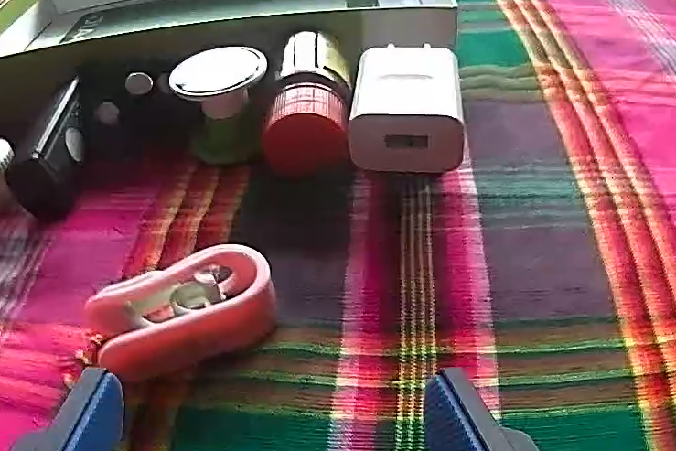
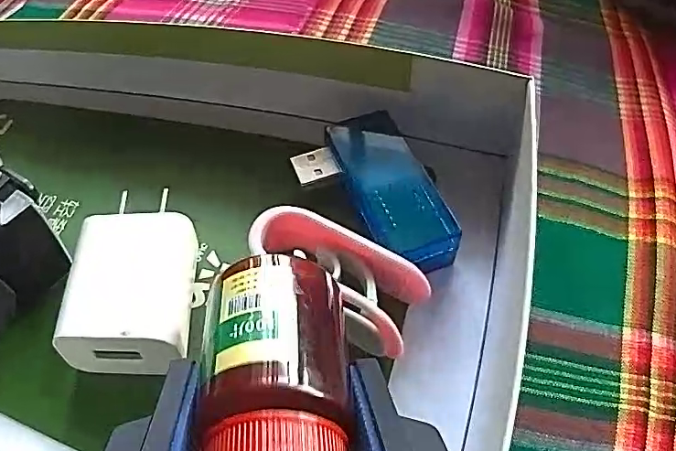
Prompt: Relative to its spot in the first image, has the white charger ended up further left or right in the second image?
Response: left

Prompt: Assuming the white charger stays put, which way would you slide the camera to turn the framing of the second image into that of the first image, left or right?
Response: left

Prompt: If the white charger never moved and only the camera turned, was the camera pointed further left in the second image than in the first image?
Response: no

